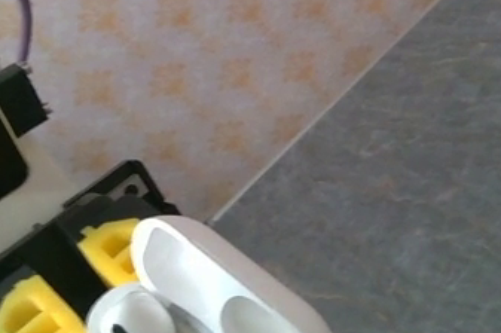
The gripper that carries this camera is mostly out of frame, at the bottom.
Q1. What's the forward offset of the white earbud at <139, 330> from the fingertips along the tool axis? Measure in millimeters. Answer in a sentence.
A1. The forward offset of the white earbud at <139, 330> from the gripper's fingertips along the tool axis is 29 millimeters.

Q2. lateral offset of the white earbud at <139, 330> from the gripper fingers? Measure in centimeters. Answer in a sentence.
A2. Lining my fingers up with the white earbud at <139, 330> takes a sideways move of 2.9 centimeters left.

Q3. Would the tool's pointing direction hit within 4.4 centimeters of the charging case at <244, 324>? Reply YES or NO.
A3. YES.

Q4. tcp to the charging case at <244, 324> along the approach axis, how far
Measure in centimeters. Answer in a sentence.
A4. Looking down the gripper's axis, the fingertips are behind the charging case at <244, 324> by 2.5 centimeters.

